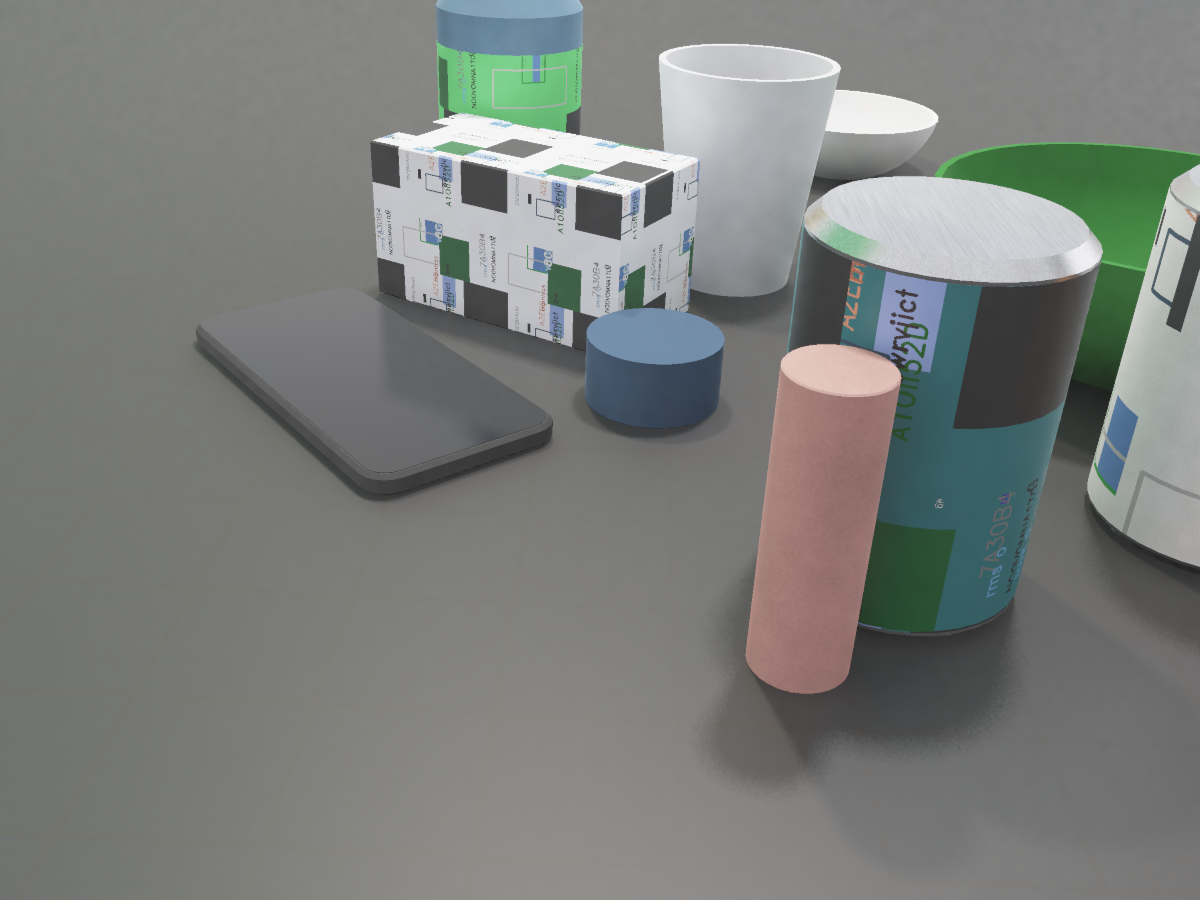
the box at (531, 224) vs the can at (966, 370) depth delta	7.4 inches
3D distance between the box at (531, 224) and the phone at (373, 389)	3.8 inches
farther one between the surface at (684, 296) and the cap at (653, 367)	the surface at (684, 296)
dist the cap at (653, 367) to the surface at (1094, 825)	8.2 inches
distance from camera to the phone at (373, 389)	16.8 inches
